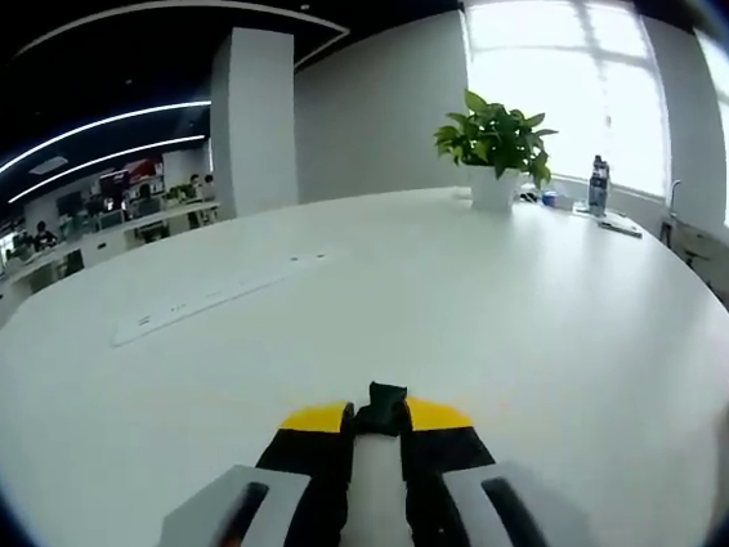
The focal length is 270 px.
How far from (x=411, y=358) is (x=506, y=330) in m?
0.08

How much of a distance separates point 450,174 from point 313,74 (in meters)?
2.41

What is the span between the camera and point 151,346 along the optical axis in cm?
17.3

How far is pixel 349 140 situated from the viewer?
287.5 centimetres

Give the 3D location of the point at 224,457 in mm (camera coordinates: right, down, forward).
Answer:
(-66, 86, 94)

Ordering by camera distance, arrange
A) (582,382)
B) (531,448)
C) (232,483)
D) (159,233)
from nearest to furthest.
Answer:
(232,483) < (531,448) < (582,382) < (159,233)

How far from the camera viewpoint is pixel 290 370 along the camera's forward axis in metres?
0.16

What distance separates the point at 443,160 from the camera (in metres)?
2.19

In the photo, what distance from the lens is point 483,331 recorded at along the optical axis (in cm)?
18.4

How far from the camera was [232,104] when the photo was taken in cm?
193.5

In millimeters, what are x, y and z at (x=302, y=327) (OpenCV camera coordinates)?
(-48, 42, 204)

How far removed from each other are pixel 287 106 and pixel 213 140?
0.87m

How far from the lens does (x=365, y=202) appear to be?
85.8 centimetres

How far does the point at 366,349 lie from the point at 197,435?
0.12m

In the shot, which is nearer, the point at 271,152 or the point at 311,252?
the point at 311,252

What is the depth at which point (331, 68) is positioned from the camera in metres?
2.67

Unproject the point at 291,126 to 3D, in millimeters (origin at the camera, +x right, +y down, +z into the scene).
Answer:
(-746, -1501, 2433)

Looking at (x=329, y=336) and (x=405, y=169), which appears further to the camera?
(x=405, y=169)

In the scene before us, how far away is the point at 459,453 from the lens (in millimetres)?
63

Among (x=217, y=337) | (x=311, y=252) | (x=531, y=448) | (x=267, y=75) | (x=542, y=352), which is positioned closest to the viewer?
(x=531, y=448)

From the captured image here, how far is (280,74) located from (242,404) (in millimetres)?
3002

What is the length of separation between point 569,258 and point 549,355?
0.27 m

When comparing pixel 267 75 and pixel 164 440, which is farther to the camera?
pixel 267 75
